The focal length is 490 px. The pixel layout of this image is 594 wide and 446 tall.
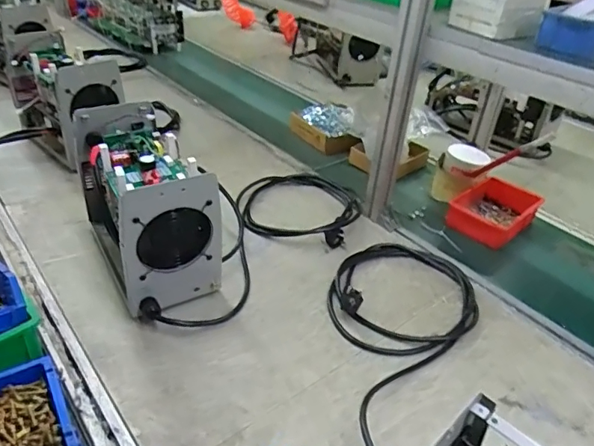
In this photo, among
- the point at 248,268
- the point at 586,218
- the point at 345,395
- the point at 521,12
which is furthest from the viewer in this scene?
the point at 586,218

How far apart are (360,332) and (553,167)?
0.83 meters

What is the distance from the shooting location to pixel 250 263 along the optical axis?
900mm

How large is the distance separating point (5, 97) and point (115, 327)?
1127mm

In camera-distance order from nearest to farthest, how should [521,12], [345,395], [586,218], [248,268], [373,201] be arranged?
1. [345,395]
2. [521,12]
3. [248,268]
4. [373,201]
5. [586,218]

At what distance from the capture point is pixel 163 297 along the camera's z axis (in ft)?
2.52

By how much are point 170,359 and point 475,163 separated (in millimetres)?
781

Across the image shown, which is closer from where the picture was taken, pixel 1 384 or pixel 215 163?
pixel 1 384

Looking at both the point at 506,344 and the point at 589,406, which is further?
the point at 506,344

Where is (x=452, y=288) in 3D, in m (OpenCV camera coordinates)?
(0.276, 0.116, 0.868)

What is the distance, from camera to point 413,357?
0.74 meters

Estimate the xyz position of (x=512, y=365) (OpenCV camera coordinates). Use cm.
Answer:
(32.7, 21.6, 73.9)

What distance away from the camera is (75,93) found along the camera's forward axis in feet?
3.55

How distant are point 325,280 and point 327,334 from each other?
125 millimetres

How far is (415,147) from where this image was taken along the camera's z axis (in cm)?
127.9

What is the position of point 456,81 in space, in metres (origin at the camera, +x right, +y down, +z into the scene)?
(0.495, -0.439, 1.512)

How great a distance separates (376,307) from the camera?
82.3 centimetres

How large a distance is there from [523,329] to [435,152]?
2.026ft

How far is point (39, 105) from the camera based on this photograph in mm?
1196

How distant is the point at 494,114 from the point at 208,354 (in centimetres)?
85.6

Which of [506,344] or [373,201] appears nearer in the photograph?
[506,344]

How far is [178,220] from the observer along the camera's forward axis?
0.70 meters

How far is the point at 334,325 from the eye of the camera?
2.605 ft
